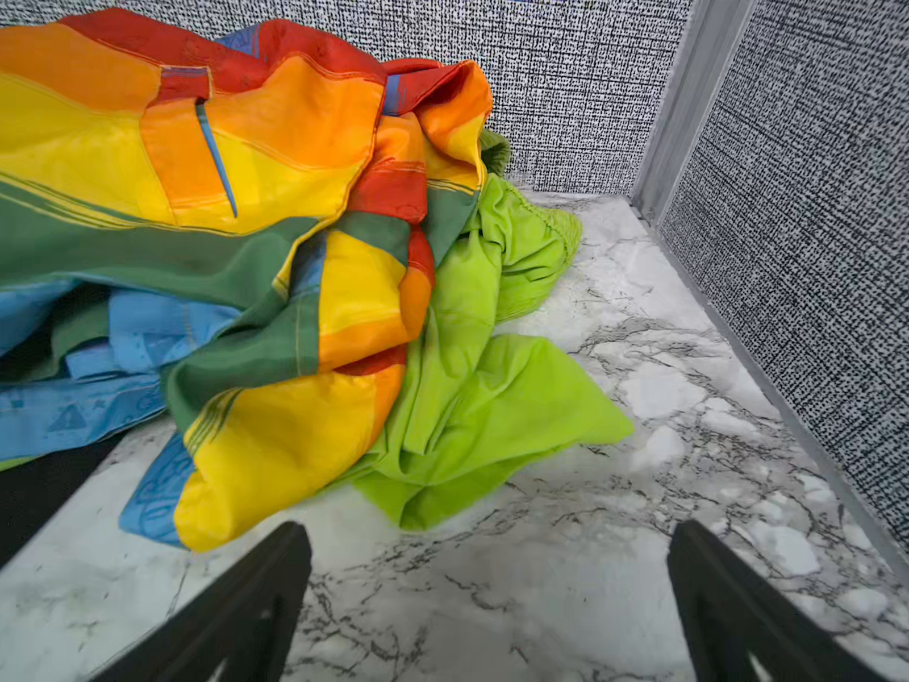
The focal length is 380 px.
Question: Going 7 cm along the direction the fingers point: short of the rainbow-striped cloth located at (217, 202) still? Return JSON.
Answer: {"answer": true}

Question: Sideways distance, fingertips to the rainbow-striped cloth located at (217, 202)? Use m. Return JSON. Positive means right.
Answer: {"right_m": -0.127}

